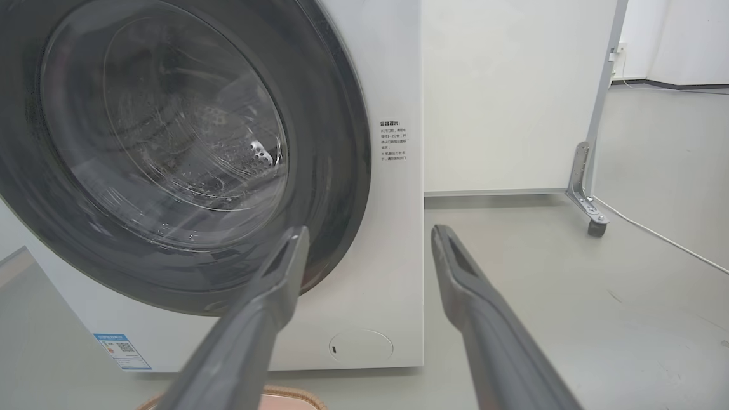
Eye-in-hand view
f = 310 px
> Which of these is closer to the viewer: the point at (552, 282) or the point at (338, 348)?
The point at (338, 348).
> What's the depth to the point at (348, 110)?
0.340 metres.
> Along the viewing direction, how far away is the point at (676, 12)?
2.238 metres.
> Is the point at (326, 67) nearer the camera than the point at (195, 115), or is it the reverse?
The point at (326, 67).
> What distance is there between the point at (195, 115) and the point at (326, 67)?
0.199 metres.
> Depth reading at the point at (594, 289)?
0.705 metres.
